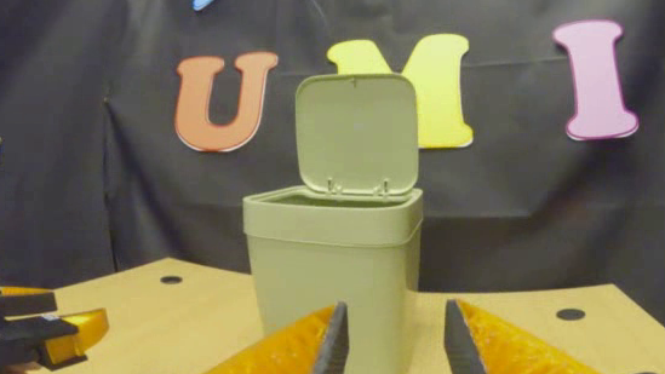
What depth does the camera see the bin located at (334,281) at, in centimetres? 42.4 centimetres from the camera.
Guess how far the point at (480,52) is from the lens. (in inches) I'd estimate 30.6 inches.
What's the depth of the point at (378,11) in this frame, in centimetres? Looks like 86.8 centimetres.
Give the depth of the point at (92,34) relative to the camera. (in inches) The depth is 37.9 inches.
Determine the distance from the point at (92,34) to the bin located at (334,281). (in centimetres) That's roughly 113.5 centimetres.
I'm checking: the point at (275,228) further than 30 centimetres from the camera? yes
